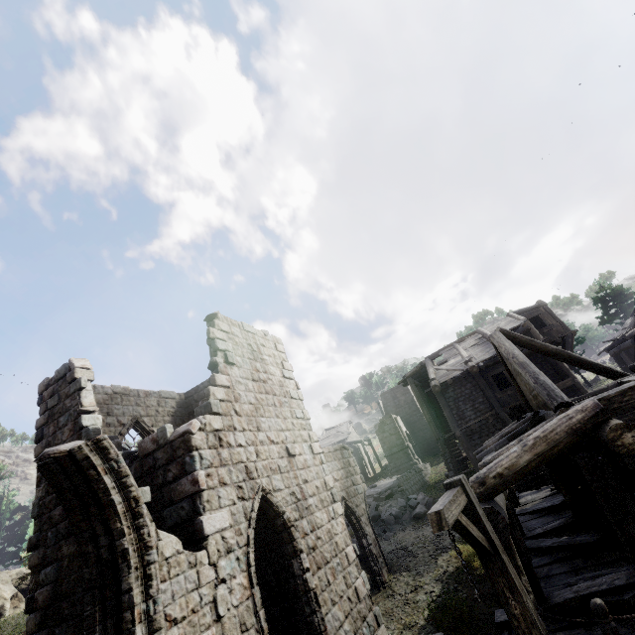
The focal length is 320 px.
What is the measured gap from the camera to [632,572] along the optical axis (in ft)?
19.8

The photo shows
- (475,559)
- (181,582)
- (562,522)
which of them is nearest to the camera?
(181,582)

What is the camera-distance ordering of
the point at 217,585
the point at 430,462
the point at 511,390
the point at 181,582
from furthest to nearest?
1. the point at 430,462
2. the point at 511,390
3. the point at 217,585
4. the point at 181,582

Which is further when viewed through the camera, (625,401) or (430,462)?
(430,462)

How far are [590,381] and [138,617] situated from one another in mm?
49413

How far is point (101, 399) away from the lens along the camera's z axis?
11648 millimetres

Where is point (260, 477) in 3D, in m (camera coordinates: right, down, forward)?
(-1.49, 4.18, 8.27)

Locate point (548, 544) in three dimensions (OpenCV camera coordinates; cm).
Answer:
(626, 615, 861)

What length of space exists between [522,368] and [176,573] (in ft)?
31.6

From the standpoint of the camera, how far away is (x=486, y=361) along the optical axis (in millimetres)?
19844

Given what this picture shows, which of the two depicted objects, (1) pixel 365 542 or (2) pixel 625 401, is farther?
(1) pixel 365 542

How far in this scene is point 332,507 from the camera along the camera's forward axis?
1043 cm

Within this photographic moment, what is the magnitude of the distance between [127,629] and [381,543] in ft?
51.7

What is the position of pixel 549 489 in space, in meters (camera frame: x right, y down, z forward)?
(11.01, 8.18, 15.09)

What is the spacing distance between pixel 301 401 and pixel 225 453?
5133 millimetres

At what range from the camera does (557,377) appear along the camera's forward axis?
21.7m

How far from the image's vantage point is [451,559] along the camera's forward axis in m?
13.2

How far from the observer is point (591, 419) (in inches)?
201

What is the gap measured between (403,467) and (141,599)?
113 feet

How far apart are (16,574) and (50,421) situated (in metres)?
30.5

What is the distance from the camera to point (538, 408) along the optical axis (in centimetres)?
1127

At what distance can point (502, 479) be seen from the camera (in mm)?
5430

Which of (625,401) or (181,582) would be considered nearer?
(181,582)
